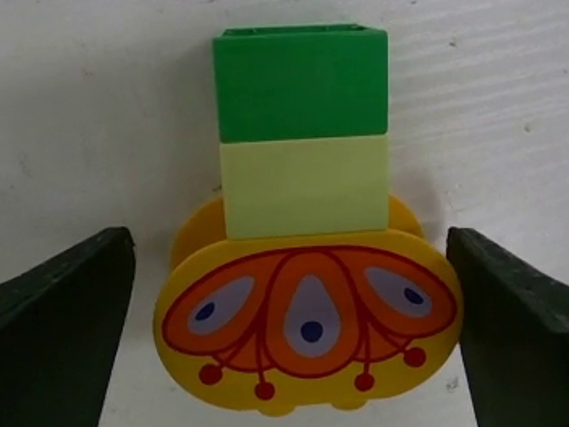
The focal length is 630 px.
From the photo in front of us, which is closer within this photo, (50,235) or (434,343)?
(434,343)

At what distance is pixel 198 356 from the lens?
131 millimetres

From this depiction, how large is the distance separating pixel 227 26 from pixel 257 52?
0.032 m

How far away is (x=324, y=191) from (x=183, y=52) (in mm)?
48

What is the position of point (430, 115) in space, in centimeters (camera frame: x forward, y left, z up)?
(15.0, -3.5, 2.4)

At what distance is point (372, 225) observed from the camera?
0.410ft

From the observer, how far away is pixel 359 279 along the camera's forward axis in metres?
0.127

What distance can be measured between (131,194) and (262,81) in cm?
5.2

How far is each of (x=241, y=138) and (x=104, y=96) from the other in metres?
0.044

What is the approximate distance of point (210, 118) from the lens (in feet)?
0.481

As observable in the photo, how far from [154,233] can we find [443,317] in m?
0.070

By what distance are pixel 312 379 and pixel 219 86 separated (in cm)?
6.3

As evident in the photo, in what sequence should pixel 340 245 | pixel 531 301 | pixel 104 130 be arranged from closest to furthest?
pixel 531 301 → pixel 340 245 → pixel 104 130

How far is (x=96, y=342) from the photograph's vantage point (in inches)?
5.04

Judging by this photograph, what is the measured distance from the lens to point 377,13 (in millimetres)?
142

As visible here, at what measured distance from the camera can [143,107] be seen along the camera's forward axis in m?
0.145

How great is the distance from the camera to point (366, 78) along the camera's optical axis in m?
0.115

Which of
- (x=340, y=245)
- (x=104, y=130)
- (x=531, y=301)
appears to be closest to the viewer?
(x=531, y=301)

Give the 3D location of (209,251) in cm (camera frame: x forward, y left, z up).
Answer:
(12.5, 1.5, -0.7)

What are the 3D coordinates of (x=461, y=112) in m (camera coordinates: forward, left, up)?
(0.150, -0.043, 0.024)

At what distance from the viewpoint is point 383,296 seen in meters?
0.129

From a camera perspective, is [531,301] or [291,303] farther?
[291,303]

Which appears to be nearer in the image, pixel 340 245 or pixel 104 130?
pixel 340 245
